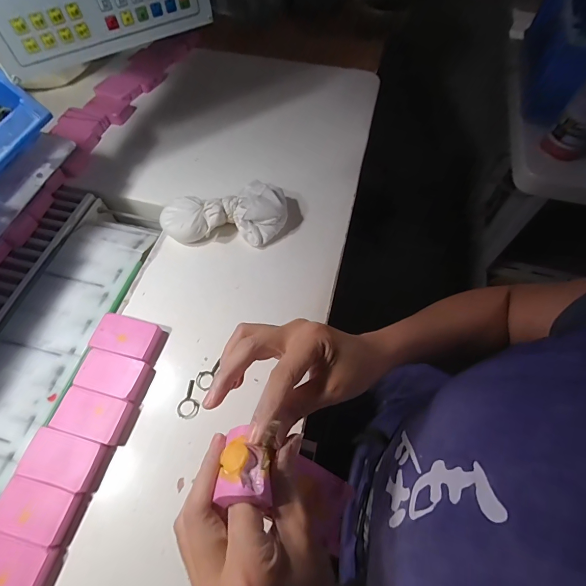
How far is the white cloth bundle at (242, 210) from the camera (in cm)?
48.7
